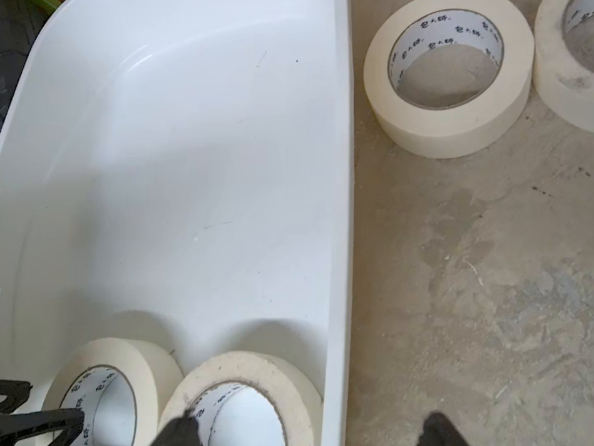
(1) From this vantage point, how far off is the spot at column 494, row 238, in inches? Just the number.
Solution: 11.3
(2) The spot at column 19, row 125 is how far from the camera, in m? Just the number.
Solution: 0.393
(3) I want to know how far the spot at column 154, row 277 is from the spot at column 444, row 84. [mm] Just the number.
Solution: 292
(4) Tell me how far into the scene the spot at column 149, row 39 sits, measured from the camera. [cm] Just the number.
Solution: 45.1
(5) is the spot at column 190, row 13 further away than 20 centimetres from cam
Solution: Yes
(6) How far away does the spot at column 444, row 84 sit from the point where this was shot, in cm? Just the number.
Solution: 33.3
